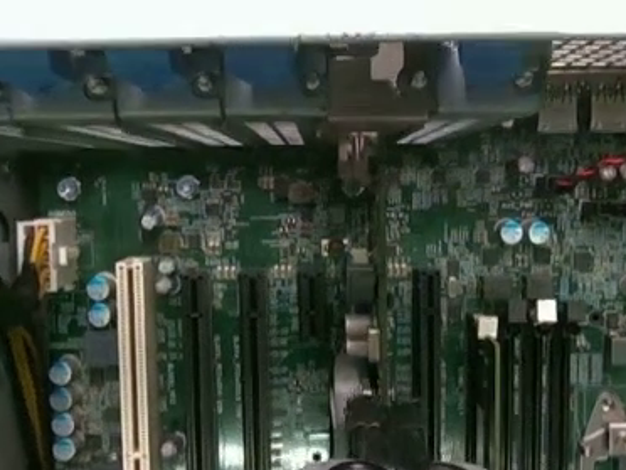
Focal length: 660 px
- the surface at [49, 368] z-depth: 0.24 meters
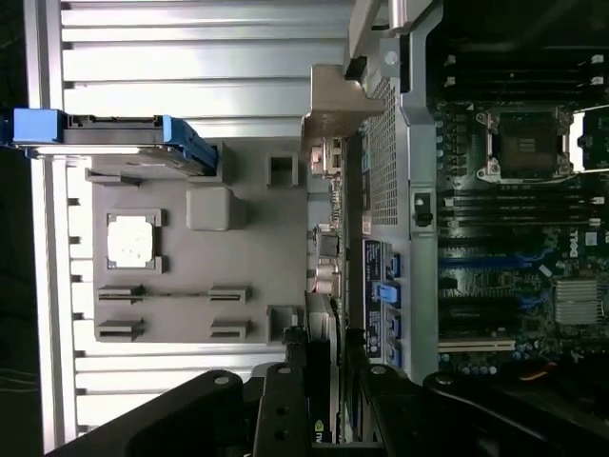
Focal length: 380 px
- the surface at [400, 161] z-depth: 0.24 meters
